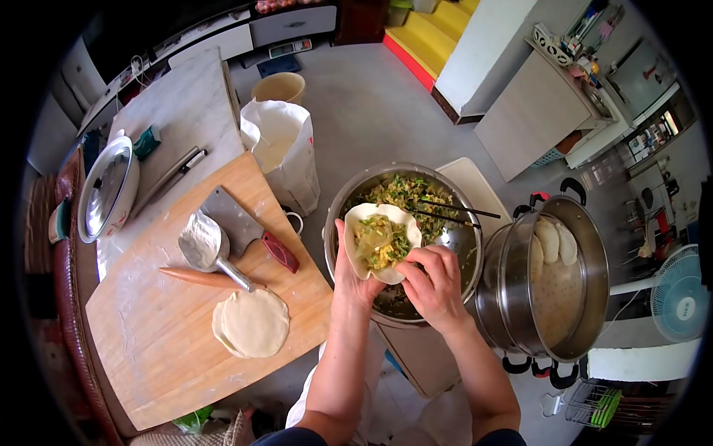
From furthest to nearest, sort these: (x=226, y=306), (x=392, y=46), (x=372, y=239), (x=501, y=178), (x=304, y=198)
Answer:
(x=392, y=46)
(x=501, y=178)
(x=304, y=198)
(x=226, y=306)
(x=372, y=239)

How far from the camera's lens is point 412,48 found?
1.28m

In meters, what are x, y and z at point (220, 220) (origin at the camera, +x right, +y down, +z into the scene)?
(-0.345, -0.030, 0.449)

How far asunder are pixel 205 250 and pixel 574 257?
86.5cm

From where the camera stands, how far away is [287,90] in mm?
855

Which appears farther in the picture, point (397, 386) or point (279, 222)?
point (397, 386)

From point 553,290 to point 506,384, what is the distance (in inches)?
9.72

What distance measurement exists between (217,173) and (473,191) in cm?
69.9

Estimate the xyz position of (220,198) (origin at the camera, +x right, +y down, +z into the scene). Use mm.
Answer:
(-359, -83, 464)

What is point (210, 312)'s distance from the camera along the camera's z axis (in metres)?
0.40

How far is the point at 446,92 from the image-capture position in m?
1.14

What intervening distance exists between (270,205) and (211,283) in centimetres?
22.0

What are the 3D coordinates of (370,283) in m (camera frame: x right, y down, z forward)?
(0.002, 0.072, 0.326)

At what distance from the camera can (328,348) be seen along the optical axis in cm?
31.4

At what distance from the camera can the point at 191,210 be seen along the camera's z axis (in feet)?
1.46

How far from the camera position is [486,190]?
598 millimetres

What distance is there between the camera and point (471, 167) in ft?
2.06

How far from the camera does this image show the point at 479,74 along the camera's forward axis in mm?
869

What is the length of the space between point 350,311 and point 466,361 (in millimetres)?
200

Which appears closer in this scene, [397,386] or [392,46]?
[397,386]

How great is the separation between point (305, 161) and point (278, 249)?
338 millimetres

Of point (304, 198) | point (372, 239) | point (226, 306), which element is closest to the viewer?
point (372, 239)
